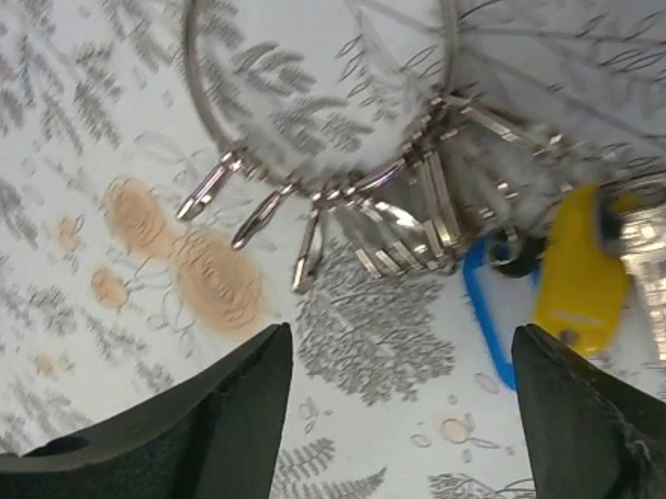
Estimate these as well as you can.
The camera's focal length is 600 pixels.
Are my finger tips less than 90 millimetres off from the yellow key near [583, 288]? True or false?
true
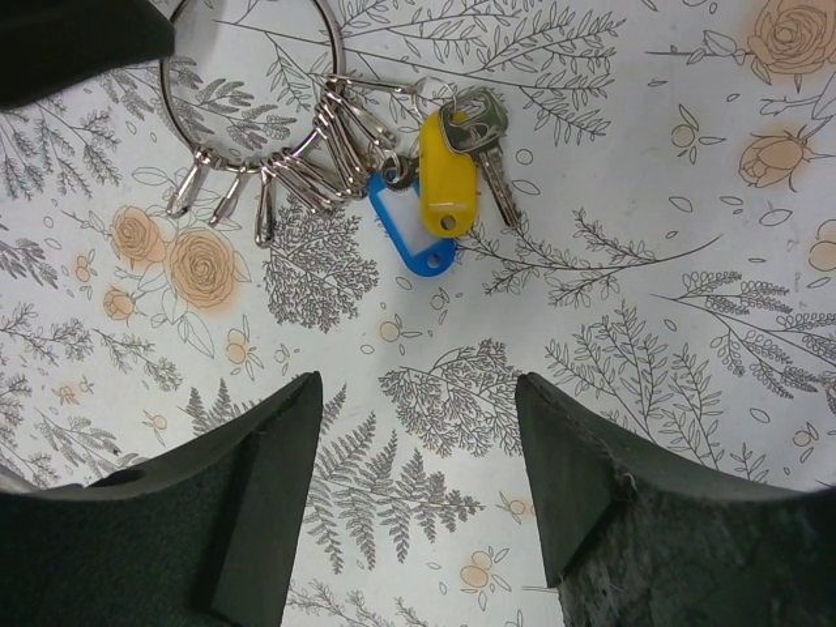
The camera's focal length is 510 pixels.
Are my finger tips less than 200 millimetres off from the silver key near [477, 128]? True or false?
true
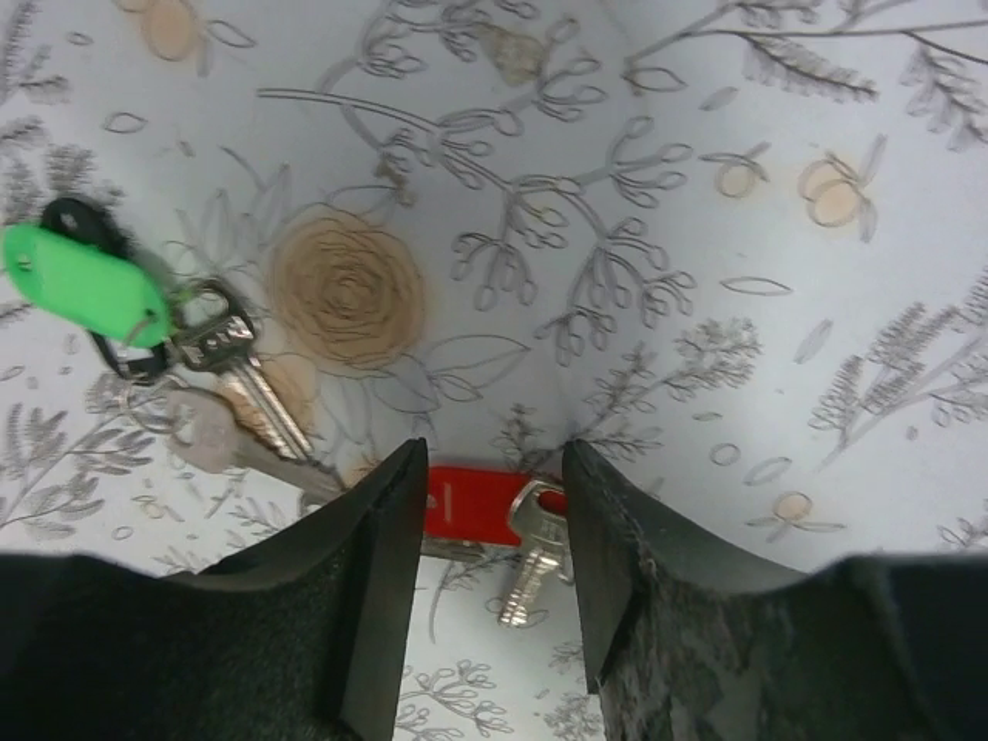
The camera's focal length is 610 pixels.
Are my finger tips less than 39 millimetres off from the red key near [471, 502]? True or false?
true
